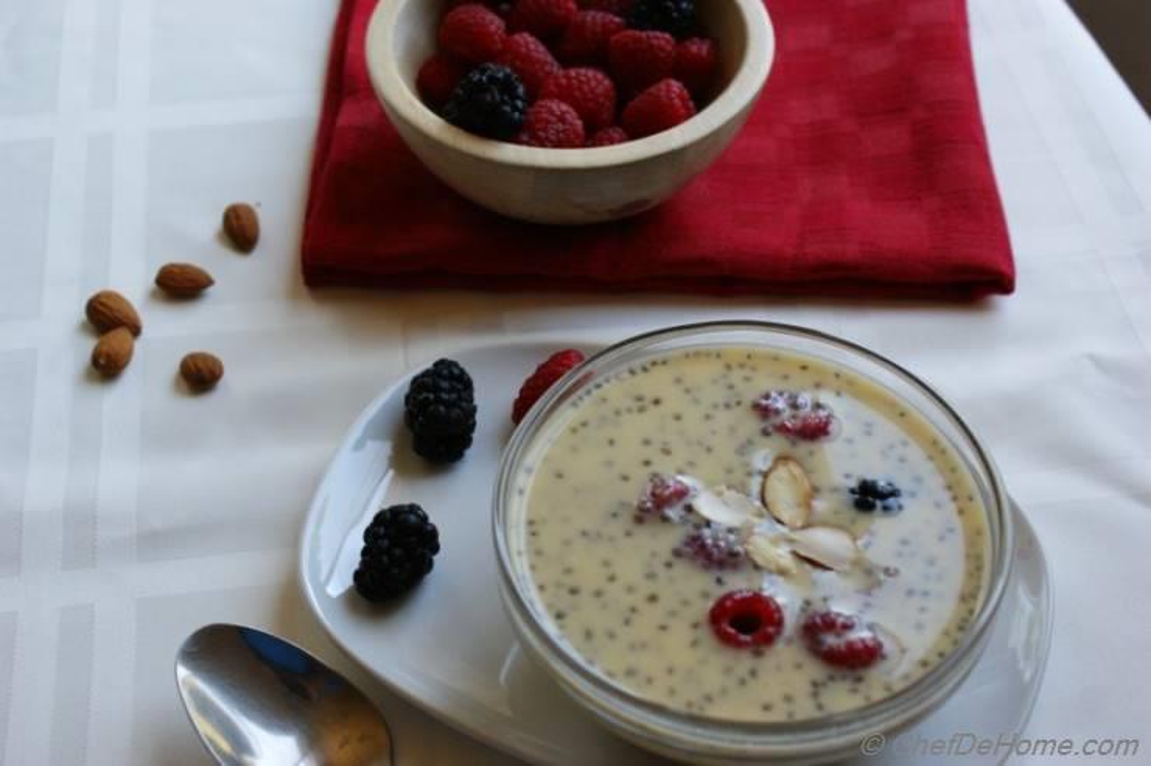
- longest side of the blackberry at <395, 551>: 1.0 inches.
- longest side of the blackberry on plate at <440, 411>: 1.0 inches.
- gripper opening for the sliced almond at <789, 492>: 0.5 inches.
